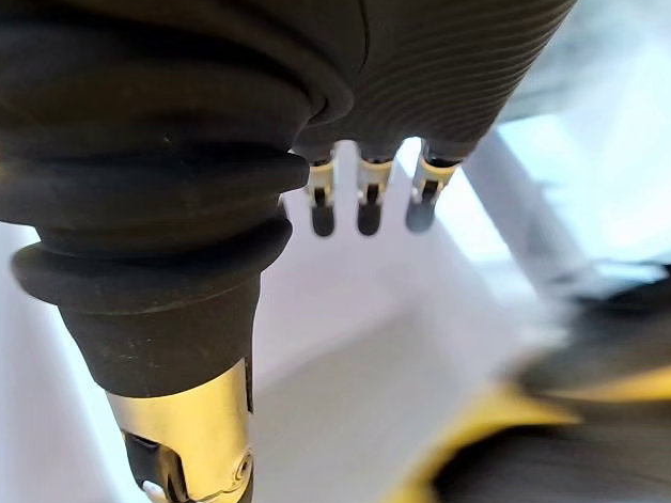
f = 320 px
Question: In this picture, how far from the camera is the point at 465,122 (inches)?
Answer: approximately 3.4 inches

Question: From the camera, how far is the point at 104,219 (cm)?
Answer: approximately 4.3 centimeters

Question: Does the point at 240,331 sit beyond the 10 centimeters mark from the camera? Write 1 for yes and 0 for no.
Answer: 0

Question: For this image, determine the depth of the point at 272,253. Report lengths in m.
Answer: approximately 0.063 meters

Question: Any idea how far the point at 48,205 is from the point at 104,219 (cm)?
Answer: approximately 0.7 centimeters

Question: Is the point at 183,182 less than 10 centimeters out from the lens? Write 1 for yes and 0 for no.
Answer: 1

